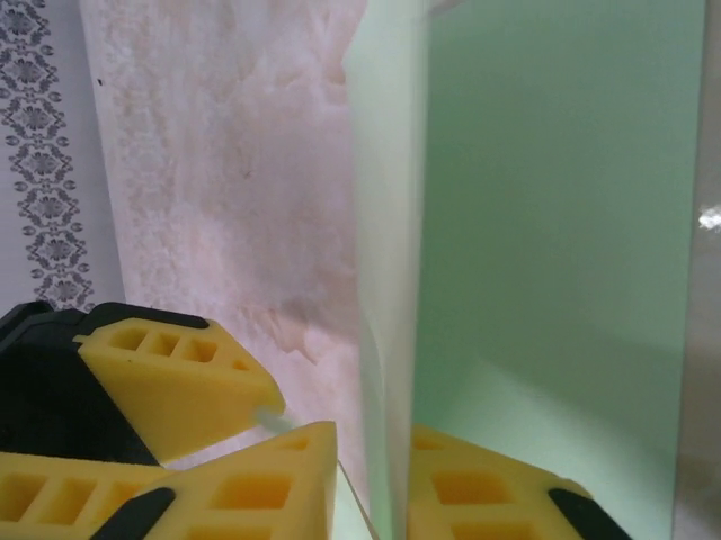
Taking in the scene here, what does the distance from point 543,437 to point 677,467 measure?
27 millimetres

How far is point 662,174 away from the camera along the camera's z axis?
0.248ft

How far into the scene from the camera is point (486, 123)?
0.10 meters

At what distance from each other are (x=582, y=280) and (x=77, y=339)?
0.438 ft

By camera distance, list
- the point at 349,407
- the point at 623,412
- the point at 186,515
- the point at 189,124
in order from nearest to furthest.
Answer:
the point at 186,515
the point at 623,412
the point at 349,407
the point at 189,124

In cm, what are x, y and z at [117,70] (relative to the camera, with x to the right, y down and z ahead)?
(-23.7, -19.9, 42.6)

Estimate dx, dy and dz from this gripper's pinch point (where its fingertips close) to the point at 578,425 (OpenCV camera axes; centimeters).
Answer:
(4.6, -0.3, 0.2)

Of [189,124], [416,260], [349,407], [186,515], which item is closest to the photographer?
[186,515]

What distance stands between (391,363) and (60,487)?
9.1 cm

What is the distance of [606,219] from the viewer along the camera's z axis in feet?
0.28

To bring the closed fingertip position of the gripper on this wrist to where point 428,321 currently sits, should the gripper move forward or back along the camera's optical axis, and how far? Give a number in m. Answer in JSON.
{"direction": "forward", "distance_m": 0.033}

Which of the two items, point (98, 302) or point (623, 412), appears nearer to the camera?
point (623, 412)

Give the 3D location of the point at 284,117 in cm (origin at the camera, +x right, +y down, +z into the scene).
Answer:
(-3.1, -6.3, 17.7)

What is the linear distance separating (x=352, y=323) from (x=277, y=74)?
103 mm

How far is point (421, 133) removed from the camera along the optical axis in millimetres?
117

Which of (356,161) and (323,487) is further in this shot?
(356,161)

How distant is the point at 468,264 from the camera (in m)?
0.11

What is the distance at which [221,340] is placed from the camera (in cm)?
14.3

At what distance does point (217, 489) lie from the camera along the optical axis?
6.5 centimetres

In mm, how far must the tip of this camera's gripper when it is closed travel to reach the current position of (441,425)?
44

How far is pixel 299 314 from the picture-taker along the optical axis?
193mm

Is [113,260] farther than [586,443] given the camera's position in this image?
Yes

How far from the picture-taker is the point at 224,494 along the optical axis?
0.218 feet

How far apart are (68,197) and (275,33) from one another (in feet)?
1.89

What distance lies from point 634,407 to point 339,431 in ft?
0.39

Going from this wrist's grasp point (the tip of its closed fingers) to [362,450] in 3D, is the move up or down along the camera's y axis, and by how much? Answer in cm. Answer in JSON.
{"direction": "down", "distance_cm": 3.2}

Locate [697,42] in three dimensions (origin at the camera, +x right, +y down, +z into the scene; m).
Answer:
(0.053, -0.037, 0.069)
